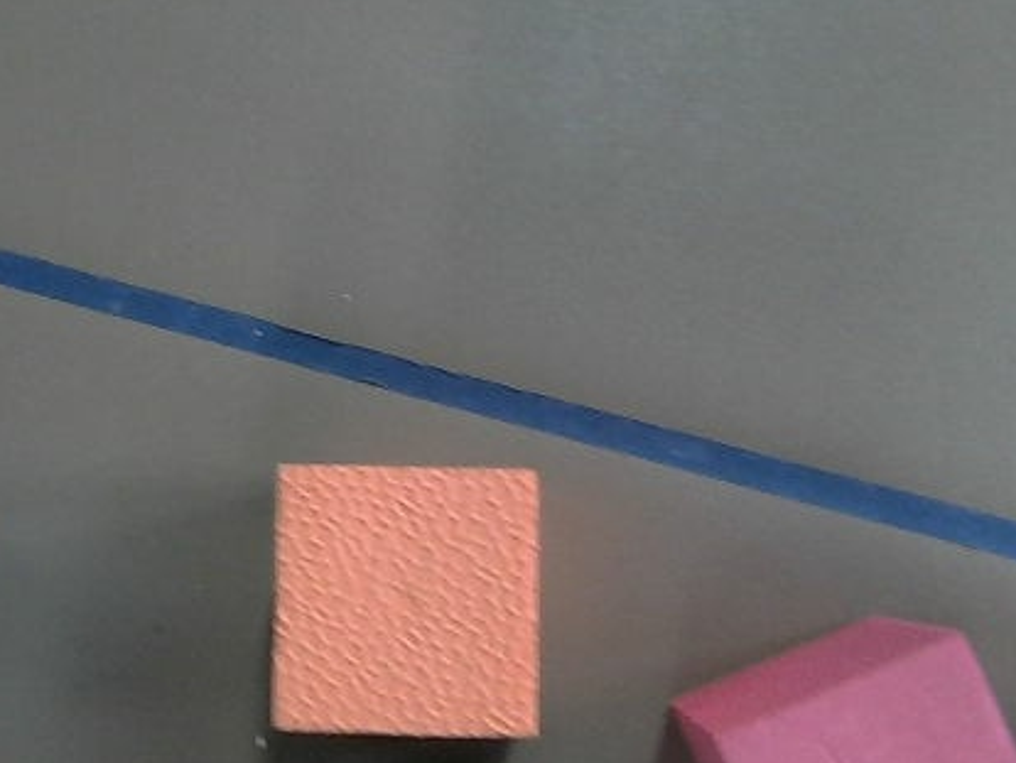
how wide would u say the orange cube is
Use centimeters. Roughly is fine.
Answer:
Around 6 cm.
From where this photo was taken, how far away is the orange cube (centimeters)? Roughly is fine.
Answer:
Around 26 cm.
